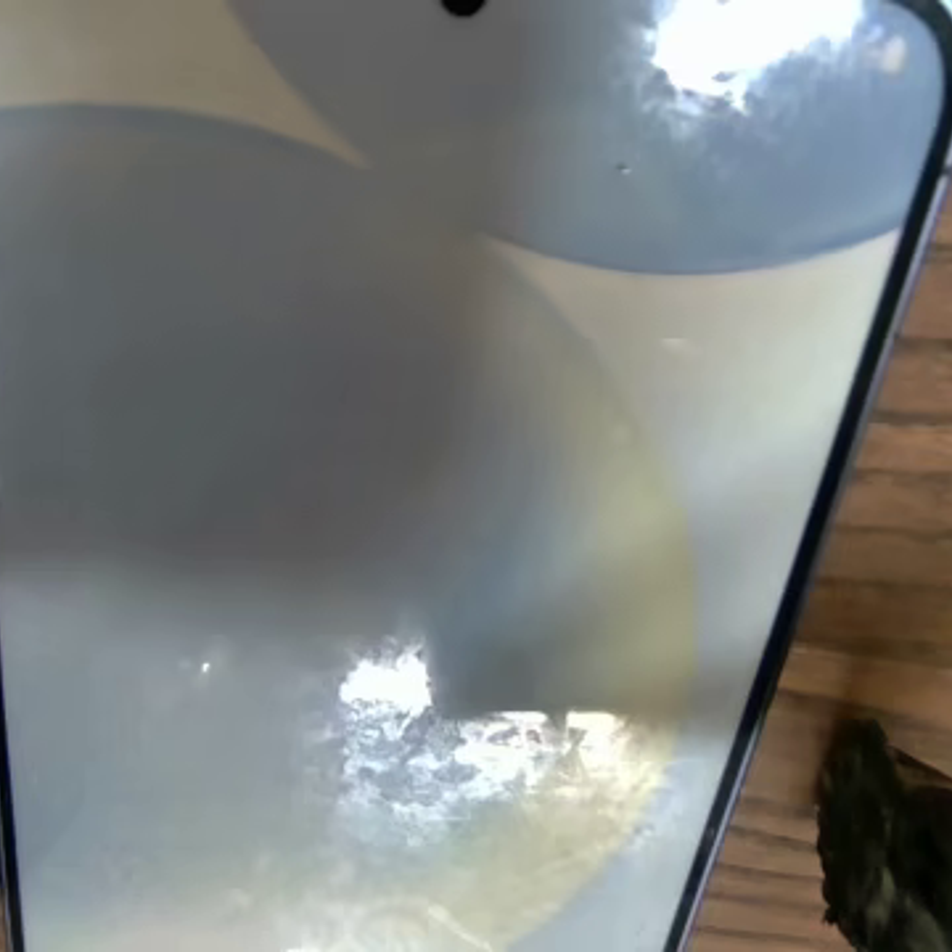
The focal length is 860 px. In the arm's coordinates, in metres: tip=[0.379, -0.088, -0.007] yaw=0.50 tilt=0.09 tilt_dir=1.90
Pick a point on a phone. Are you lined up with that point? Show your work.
Phone: pixel (432, 273)
Going straight down, the gripper lands at: (422, 781)
Gap right in the image ≈ 0.001 m
Gap up in the image ≈ 0.055 m
Image right, in the arm's axes = (cos(yaw), sin(yaw)) = (cos(0.50), sin(0.50)) = (0.878, 0.479)
Image up, in the arm's axes = (-sin(yaw), cos(yaw)) = (-0.479, 0.878)
Move = gap right * image right + gap up * image up = 0.001 * (0.878, 0.479) + 0.055 * (-0.479, 0.878) = (-0.025, 0.049) m
Target = tip + move = (0.379, -0.088) + (-0.025, 0.049) = (0.354, -0.039) m
Length of the move = sqrt((-0.025)^2 + 0.049^2) = 0.055 m
Lined up (within 0.02 m)? 0.055 >= 0.02, so no
